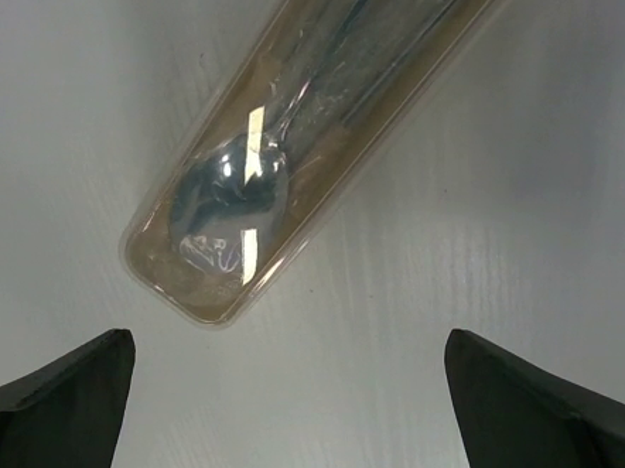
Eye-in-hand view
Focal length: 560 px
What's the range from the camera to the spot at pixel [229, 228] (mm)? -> 182 mm
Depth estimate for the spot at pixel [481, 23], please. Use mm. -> 159 mm
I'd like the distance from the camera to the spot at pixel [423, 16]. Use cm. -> 15.9 cm
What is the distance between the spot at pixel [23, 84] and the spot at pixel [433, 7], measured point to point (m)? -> 0.146 m
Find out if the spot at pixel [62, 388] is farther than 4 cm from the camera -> yes
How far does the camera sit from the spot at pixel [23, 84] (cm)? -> 20.2 cm
